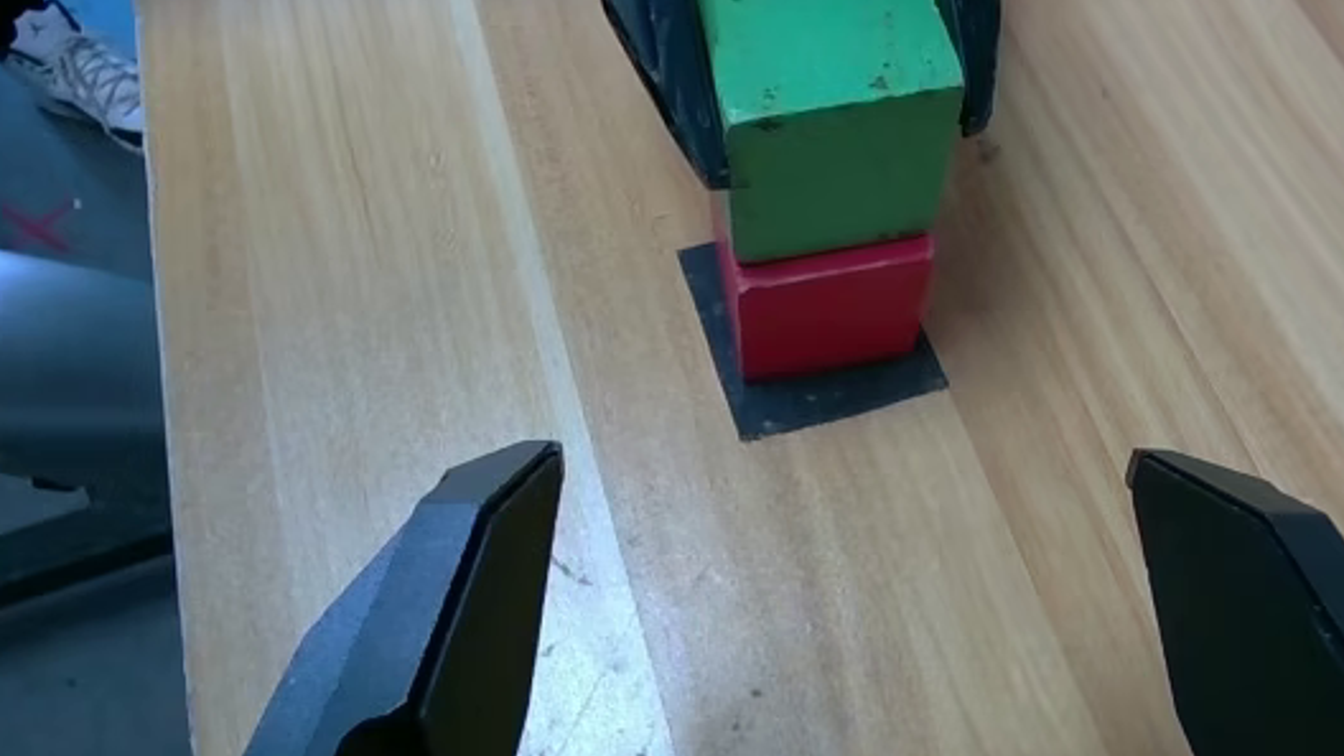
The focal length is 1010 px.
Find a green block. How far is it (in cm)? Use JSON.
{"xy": [831, 49], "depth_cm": 17.0}
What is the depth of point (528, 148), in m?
0.26
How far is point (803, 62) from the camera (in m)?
0.17
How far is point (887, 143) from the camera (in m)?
0.17
